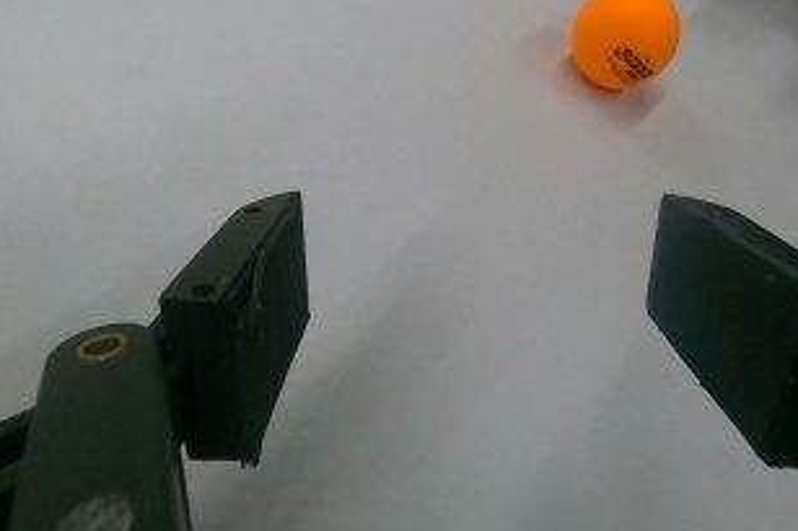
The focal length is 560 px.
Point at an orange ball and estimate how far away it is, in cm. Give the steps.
Position in the image: (625, 34)
Edges: (571, 36), (680, 36)
Size in pixels = 680 - 571 = 109 px
Real size: about 3.9 cm
Distance = focal length * real size / size in pixels = 560 * 3.9 / 109 = 20.0 cm
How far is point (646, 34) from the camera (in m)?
0.20
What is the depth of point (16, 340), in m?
0.13
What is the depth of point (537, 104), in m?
0.22
